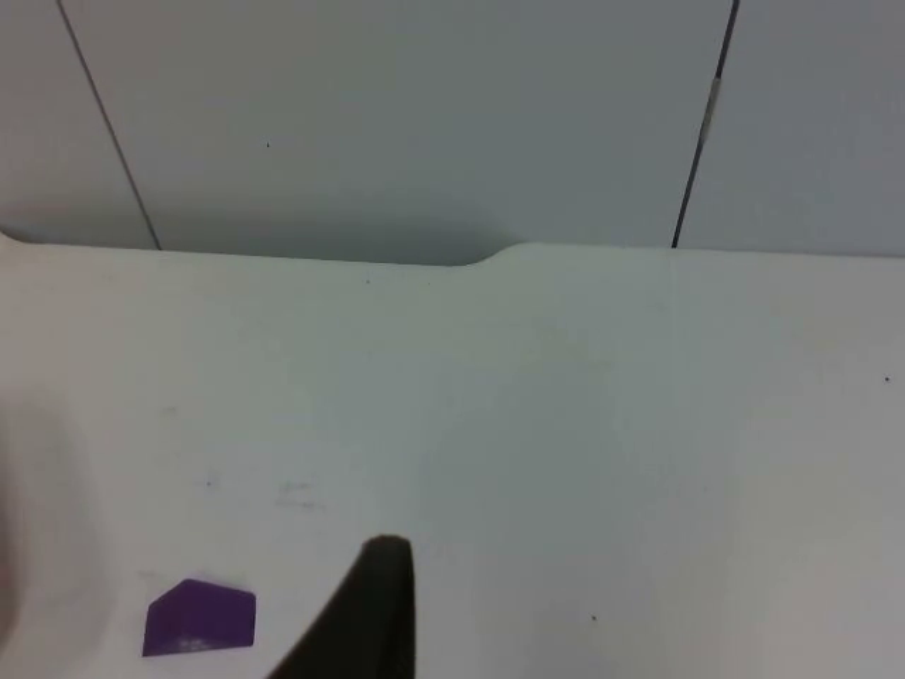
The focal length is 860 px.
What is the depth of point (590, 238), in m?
0.654
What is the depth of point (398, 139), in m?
0.593
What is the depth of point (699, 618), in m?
0.469
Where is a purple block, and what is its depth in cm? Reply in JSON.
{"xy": [200, 616], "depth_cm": 47.0}
